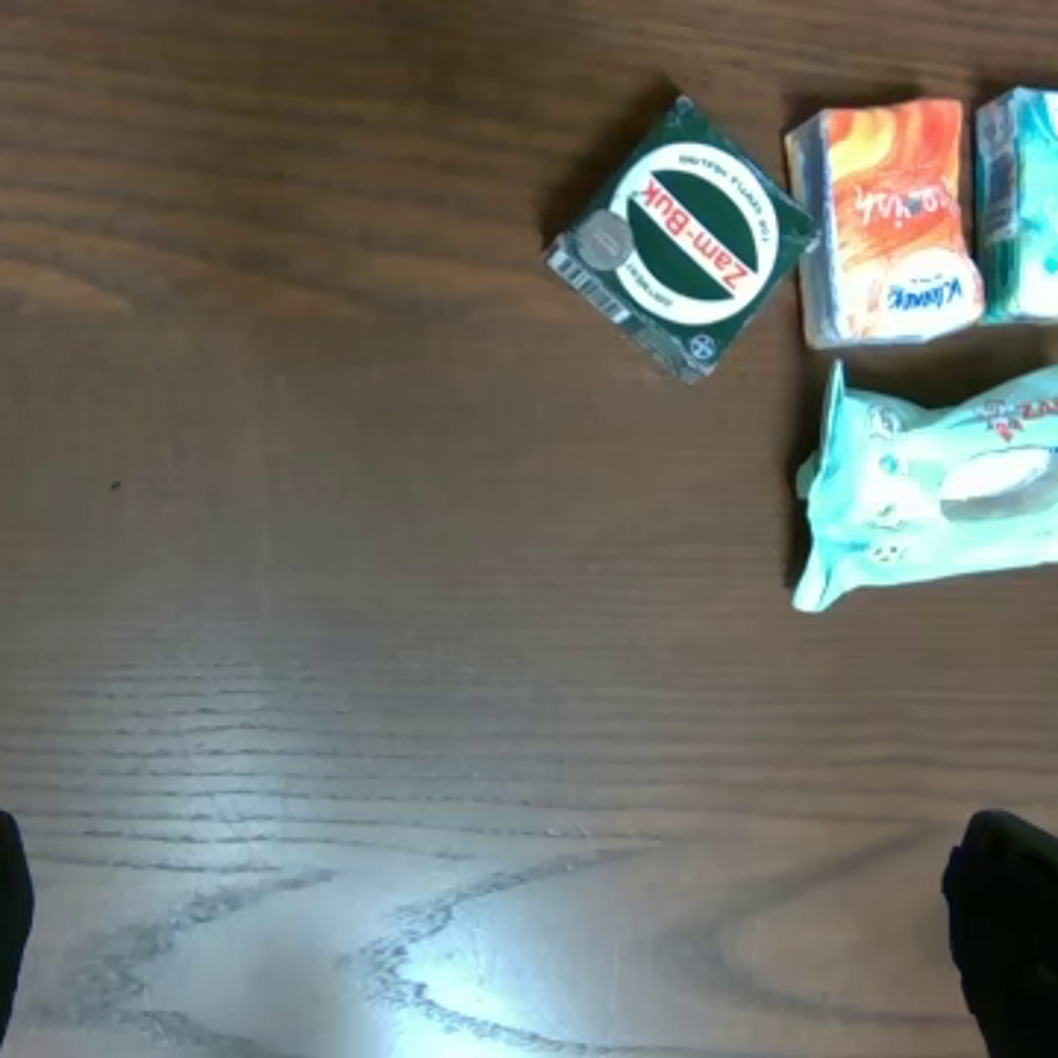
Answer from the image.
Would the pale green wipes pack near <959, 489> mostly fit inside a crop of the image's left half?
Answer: No.
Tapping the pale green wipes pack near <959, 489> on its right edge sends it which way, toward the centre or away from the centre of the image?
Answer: Toward the centre.
